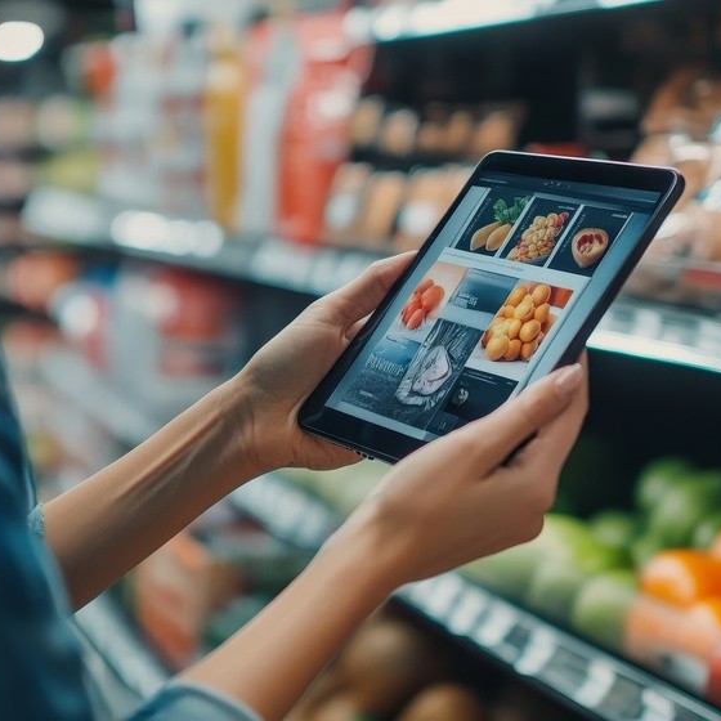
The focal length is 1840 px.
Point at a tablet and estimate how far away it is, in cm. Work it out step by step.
Position in the image: (491, 299)
Endpoints: (334, 440), (663, 168)
Size in the image = √((663 - 334)² + (440 - 168)²) = 427 px
Physical size ≈ 25.1 cm
Depth = focal length × physical size / size in the image = 1840 × 25.1 / 427 = 108.2 cm
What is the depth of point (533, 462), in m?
0.97
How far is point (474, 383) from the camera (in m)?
1.05
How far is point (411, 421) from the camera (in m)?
1.06
